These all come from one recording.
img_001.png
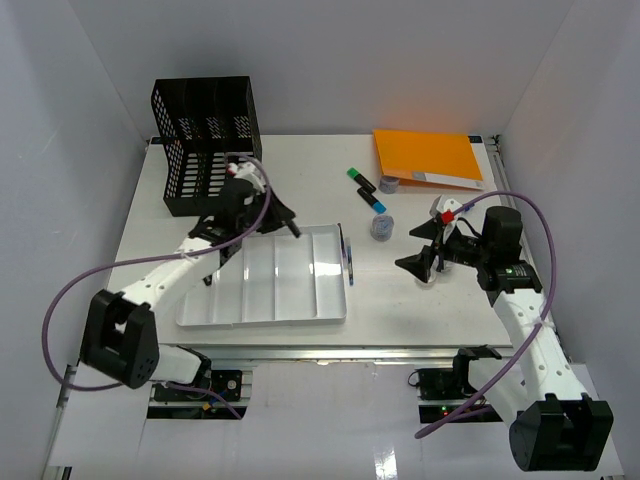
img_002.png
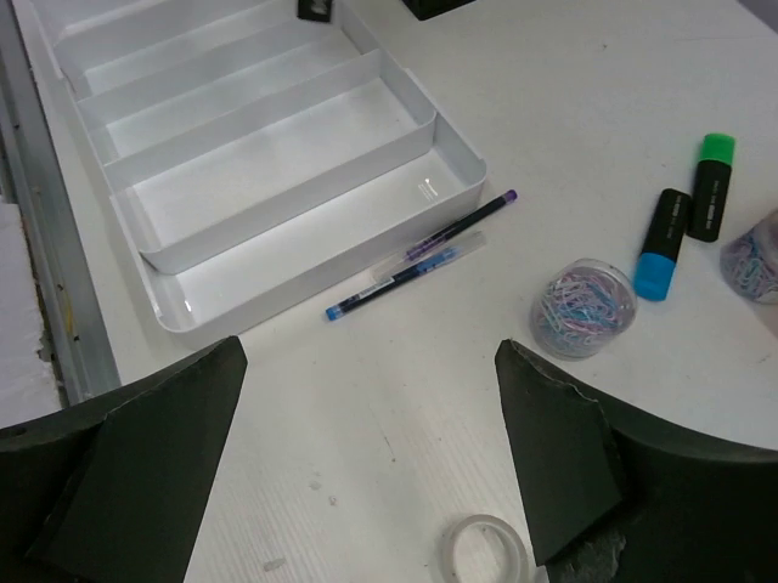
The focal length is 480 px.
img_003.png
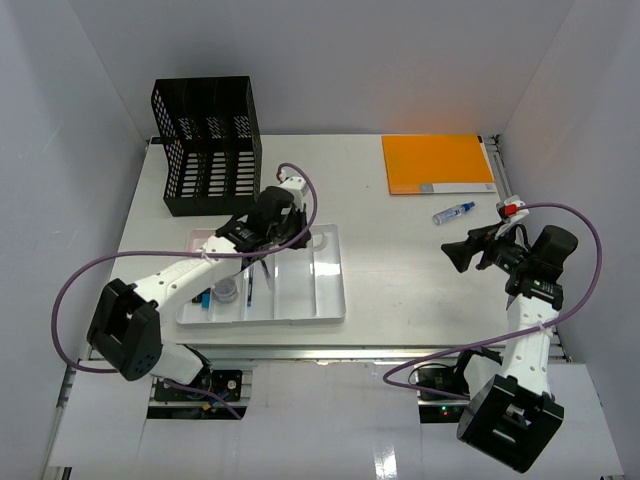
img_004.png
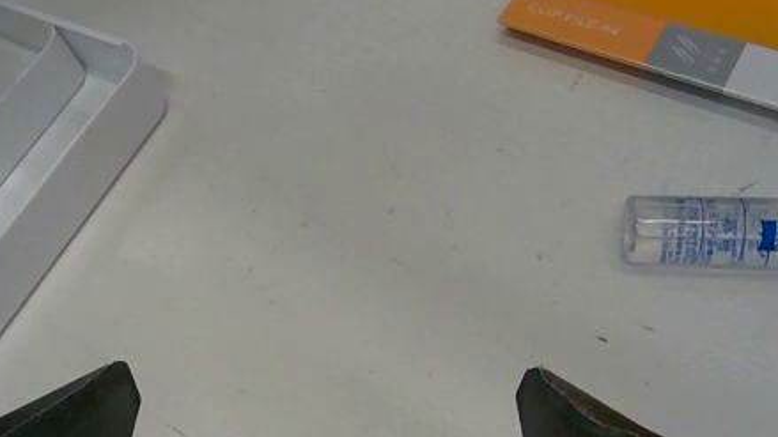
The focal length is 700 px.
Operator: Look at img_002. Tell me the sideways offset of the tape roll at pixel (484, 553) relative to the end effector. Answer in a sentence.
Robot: The off-center distance of the tape roll at pixel (484, 553) from the gripper centerline is 6.7 centimetres to the right.
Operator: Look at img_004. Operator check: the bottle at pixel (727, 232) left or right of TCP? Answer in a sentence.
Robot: The bottle at pixel (727, 232) is positioned to the gripper's right.
